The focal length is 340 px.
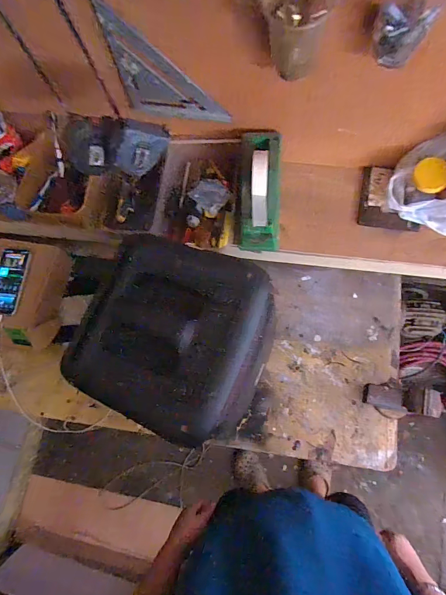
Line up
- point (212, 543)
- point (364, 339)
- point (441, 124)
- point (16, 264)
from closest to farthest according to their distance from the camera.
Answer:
point (212, 543), point (441, 124), point (364, 339), point (16, 264)

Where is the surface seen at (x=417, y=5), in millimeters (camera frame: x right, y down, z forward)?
(232, -343, 416)

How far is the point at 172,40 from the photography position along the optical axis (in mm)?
559

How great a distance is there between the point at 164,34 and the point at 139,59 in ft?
0.181

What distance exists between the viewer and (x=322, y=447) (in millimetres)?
665

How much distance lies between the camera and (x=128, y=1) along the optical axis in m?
0.516

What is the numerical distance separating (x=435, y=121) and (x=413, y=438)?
1.149 m

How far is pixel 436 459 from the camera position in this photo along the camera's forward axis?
1.201 meters

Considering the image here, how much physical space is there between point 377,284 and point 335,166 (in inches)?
10.92

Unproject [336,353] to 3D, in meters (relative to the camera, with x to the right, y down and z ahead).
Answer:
(0.256, 0.127, 0.730)

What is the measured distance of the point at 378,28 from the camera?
44.0cm

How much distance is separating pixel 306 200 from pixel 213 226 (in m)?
0.196

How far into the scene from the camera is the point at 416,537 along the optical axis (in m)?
1.133

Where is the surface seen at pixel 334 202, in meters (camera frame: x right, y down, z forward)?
(0.226, -0.189, 0.684)

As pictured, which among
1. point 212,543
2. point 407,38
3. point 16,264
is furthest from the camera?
point 16,264

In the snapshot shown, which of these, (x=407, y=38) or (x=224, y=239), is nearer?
(x=407, y=38)

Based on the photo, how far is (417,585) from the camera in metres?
0.444

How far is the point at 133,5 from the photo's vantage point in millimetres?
521

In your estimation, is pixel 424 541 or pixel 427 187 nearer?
pixel 427 187

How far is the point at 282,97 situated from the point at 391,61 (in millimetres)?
195

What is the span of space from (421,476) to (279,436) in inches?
35.83

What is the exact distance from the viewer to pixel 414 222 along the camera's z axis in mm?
641

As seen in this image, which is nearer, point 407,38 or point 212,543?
point 407,38
